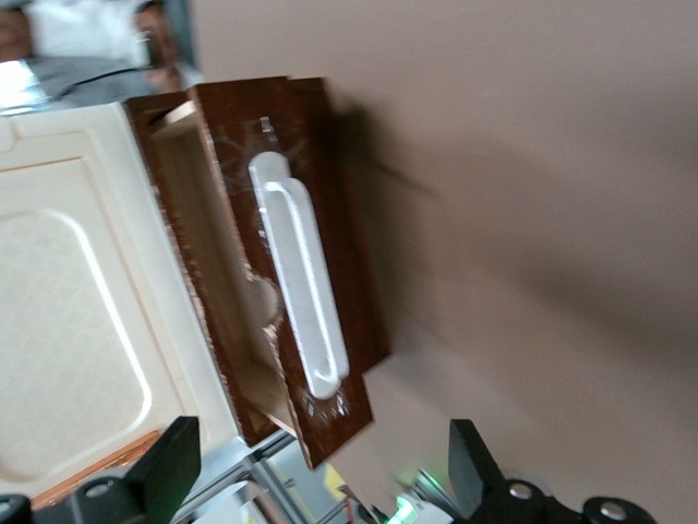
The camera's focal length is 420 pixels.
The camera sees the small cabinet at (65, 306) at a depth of 34.7 cm.
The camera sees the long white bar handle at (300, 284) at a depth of 34.0 cm.
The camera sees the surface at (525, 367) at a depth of 39.6 cm.
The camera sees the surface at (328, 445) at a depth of 39.9 cm.
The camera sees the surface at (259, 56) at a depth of 53.4 cm.
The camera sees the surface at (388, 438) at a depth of 66.4 cm.
